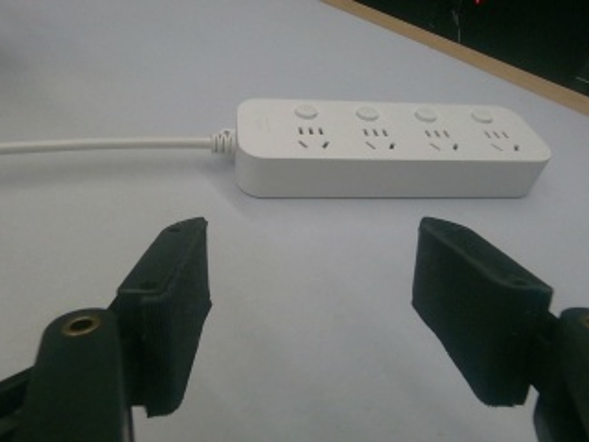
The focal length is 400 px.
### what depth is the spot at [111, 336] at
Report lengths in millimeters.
61 mm.

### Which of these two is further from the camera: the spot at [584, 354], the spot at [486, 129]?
The spot at [486, 129].

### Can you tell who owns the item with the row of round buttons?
No, I can't tell from a photo

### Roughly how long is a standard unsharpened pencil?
About 19 centimetres

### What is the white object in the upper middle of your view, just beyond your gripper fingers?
A power strip

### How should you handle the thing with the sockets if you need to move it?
Grip its body, not the cord

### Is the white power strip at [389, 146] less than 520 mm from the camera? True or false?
True.

